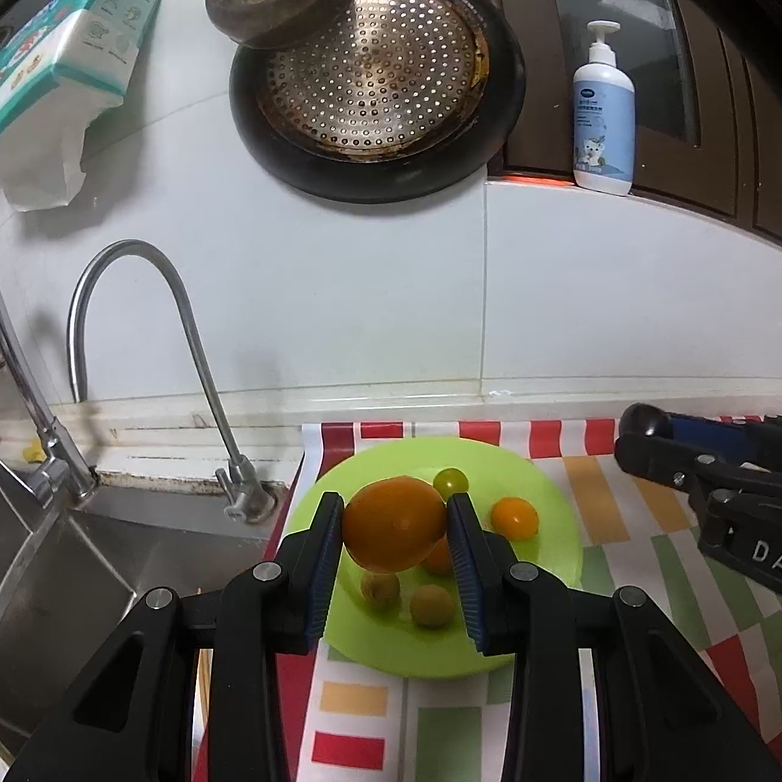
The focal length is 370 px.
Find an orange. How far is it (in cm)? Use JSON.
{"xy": [393, 520], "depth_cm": 10.8}
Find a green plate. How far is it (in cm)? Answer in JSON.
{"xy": [390, 645], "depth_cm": 19.0}
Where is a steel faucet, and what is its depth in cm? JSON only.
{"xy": [249, 503], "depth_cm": 29.5}
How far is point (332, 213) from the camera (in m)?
0.266
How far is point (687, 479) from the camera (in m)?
0.099
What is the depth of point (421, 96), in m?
0.178
